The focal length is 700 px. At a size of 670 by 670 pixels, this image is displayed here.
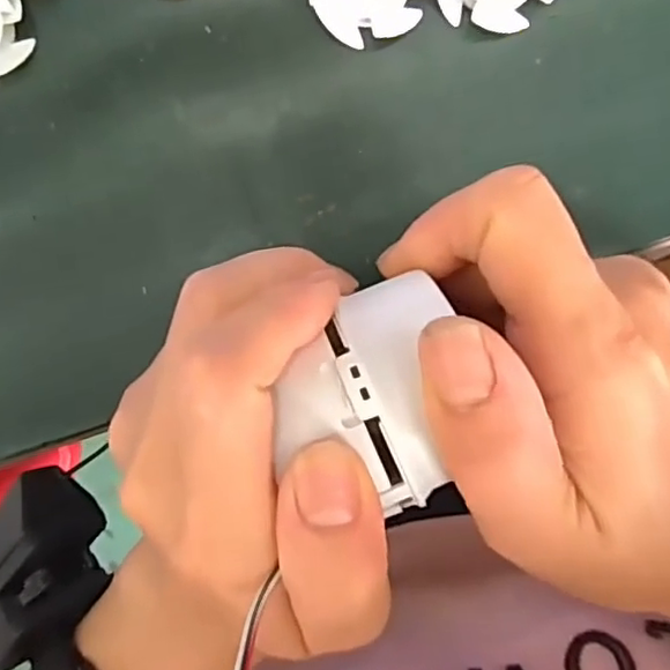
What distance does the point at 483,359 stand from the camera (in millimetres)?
141

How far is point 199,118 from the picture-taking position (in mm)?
241

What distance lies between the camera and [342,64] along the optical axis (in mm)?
240

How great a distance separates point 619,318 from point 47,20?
219 millimetres

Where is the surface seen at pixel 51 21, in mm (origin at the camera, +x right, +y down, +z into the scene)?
(-108, -120, 238)

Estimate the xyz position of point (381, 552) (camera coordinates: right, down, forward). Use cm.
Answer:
(0.8, 4.2, 15.4)

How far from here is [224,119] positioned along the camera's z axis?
0.24 meters

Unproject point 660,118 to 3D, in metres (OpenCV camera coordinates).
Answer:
(0.111, -0.078, 0.248)

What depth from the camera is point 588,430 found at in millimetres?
157

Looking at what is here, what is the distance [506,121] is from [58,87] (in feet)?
0.54

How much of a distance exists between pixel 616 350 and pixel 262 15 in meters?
0.17

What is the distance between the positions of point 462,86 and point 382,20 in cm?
3.7

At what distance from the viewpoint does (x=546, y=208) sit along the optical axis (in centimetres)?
15.5

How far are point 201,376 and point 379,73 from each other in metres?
0.15

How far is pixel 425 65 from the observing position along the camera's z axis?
0.24 meters

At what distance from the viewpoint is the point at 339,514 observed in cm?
14.9

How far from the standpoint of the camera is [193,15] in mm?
238
